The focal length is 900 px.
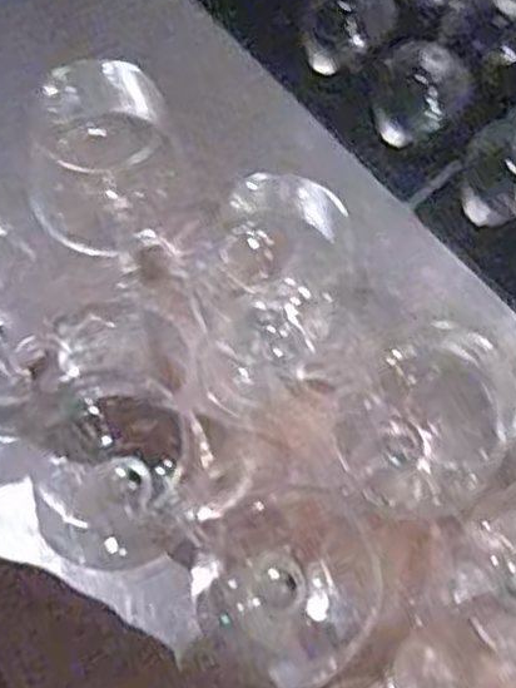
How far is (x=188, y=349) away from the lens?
24.19 inches

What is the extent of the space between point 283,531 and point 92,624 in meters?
0.122

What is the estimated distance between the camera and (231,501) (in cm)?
59.0

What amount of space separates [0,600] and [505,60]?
0.477 m

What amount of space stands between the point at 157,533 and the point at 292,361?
13.6 cm

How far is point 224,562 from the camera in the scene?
57.9cm

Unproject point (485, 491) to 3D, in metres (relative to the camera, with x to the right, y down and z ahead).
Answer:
(0.146, 0.092, 0.596)

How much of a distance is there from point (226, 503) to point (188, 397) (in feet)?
0.232

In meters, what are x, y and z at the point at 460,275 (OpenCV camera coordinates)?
(0.142, -0.049, 0.627)

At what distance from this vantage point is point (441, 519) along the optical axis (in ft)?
1.941

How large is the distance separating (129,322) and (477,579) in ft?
0.900

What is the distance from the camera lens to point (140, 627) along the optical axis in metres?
0.569

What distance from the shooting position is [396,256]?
2.162ft

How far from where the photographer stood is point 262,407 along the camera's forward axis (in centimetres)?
60.8

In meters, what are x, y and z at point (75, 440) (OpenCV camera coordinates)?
(-0.114, 0.058, 0.597)

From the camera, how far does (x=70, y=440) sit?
0.596 meters

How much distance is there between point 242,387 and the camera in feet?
2.004
